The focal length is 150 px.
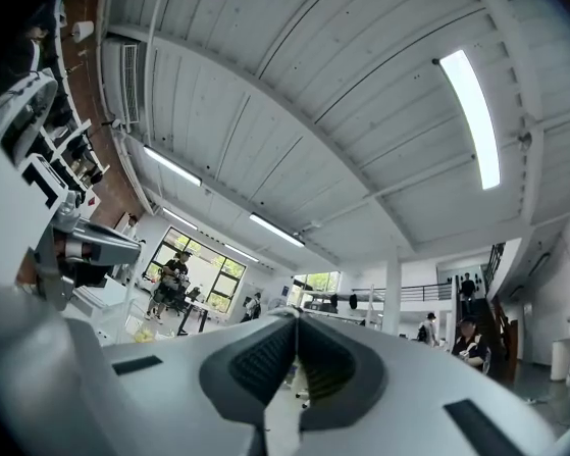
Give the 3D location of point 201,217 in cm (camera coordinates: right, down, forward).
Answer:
(-243.3, -31.5, 424.2)

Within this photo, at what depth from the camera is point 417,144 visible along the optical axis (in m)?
1.139

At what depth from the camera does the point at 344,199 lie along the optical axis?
7.136 feet

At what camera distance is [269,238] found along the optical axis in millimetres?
4139

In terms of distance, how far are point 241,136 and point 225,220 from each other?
268.4 centimetres

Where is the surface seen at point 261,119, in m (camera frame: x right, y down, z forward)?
(-0.291, -1.256, 1.602)

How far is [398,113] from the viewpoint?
3.352 ft

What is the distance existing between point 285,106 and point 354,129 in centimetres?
71.9

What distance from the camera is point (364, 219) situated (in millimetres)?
2360

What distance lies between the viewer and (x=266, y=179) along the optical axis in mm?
2386

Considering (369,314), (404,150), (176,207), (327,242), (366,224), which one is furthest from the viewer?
(176,207)

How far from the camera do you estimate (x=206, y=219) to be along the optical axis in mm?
4304

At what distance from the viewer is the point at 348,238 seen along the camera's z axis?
2970mm

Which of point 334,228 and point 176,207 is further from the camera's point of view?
point 176,207

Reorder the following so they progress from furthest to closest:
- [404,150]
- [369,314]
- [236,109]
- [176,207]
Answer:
1. [176,207]
2. [369,314]
3. [236,109]
4. [404,150]

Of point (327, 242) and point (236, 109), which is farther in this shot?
point (327, 242)

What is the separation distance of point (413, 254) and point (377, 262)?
2.585 feet

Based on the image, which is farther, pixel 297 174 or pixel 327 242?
pixel 327 242

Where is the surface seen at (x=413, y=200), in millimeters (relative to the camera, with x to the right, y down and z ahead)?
(1730, -406, 1669)

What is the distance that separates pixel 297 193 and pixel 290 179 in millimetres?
287

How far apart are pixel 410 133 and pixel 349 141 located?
63.9 cm

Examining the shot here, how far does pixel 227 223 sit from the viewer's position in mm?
4248

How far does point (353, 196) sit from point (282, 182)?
107.3cm
